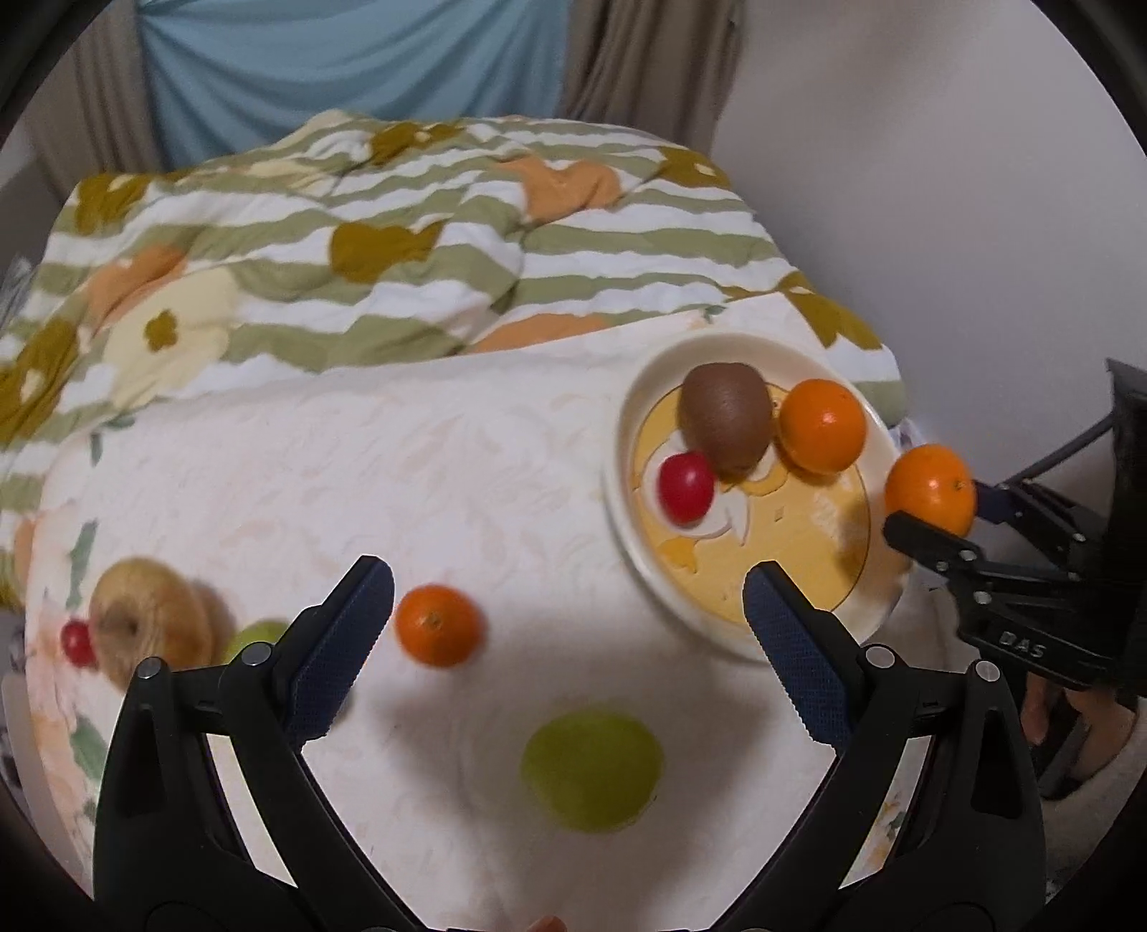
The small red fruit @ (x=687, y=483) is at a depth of 20.8 centimetres.
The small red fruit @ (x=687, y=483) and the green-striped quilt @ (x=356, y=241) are 56.4 centimetres apart.
